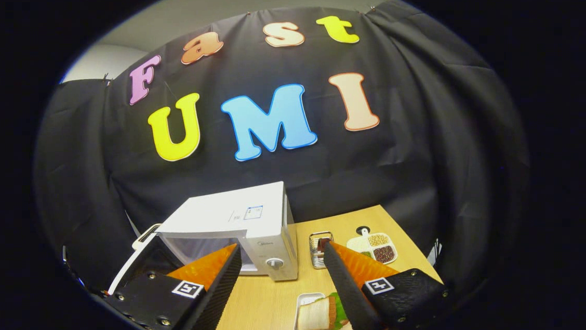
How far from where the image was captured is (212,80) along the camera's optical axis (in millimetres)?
570

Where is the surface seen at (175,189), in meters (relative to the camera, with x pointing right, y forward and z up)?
(-0.560, 0.642, -0.122)

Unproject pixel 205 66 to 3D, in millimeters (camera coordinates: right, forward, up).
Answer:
(-371, 542, 509)

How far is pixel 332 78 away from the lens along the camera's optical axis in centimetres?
60.7

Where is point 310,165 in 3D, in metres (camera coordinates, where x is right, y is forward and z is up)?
(0.071, 0.670, -0.001)

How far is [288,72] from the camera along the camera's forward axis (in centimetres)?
59.8

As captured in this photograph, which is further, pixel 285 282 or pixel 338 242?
pixel 338 242

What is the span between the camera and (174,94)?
1.800 ft

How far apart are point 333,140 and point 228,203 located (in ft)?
1.566

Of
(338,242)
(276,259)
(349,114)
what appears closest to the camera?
(276,259)

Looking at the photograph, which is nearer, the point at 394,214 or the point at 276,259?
the point at 276,259

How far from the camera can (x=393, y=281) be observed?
0.190ft

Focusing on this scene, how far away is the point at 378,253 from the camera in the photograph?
0.404 m

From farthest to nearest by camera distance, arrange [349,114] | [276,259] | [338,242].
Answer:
[349,114], [338,242], [276,259]

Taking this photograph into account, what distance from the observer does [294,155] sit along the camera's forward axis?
0.661 m

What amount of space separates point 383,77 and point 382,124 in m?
0.275

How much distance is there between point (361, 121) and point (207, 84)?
680mm

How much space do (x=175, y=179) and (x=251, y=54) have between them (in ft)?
2.434

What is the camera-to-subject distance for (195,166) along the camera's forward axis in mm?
637

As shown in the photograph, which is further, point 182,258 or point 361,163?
point 361,163

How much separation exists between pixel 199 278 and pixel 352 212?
73.7cm

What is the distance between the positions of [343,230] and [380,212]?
0.665 feet

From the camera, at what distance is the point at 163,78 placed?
51.6 cm
